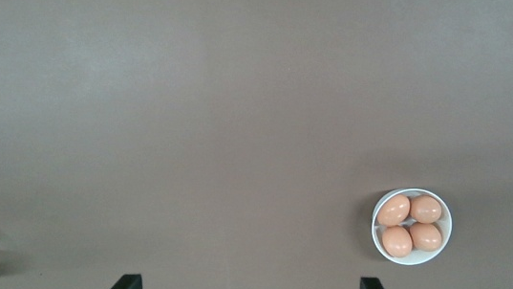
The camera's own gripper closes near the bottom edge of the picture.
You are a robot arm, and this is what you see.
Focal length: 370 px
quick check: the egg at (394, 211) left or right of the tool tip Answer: The lateral correction needed for the egg at (394, 211) is to the right.
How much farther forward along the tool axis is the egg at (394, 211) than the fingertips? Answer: The axial distance from the jaws to the egg at (394, 211) is 37.1 centimetres.
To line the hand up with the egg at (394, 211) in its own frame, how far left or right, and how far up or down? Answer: The in-plane displacement from the gripper axis to the egg at (394, 211) amounts to 18.4 centimetres to the right and 7.4 centimetres down.
